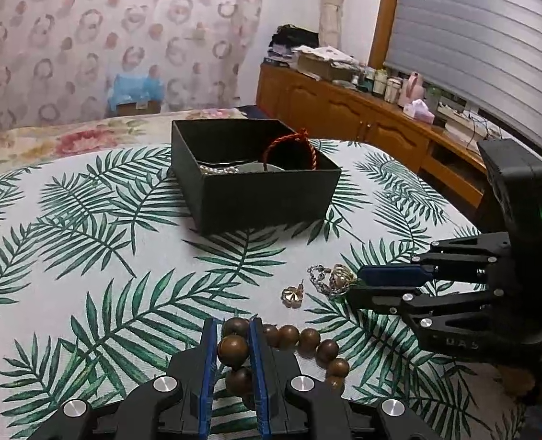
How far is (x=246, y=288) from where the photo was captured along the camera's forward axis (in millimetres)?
200

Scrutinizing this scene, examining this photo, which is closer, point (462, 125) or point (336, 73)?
point (462, 125)

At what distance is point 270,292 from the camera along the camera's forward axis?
20.1 centimetres

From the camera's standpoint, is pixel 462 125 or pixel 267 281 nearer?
pixel 267 281

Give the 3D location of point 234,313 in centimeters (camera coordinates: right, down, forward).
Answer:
(-2.3, 6.0, 18.1)

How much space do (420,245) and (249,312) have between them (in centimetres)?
21.5

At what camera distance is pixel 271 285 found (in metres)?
0.207

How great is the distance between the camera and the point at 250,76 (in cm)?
218.2

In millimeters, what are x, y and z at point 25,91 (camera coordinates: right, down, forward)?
(-1538, -917, 1285)

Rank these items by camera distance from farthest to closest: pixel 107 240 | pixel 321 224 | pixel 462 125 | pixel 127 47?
1. pixel 127 47
2. pixel 462 125
3. pixel 321 224
4. pixel 107 240

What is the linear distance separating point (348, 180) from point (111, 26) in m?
1.960

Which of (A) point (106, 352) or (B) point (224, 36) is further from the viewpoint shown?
(B) point (224, 36)

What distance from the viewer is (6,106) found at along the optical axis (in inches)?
48.93

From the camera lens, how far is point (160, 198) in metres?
0.265

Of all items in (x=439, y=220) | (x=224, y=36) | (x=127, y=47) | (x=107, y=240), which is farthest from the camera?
(x=224, y=36)

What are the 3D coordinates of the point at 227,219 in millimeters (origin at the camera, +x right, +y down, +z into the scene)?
(-34, -1, 235)

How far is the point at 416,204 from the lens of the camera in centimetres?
37.7

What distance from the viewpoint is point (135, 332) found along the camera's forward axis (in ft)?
0.500

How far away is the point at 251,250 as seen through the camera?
0.234 m

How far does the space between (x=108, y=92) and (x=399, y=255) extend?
207.2cm

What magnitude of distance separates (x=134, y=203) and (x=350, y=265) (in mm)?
201

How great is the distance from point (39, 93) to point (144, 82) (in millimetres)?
741

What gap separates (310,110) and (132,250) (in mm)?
1829
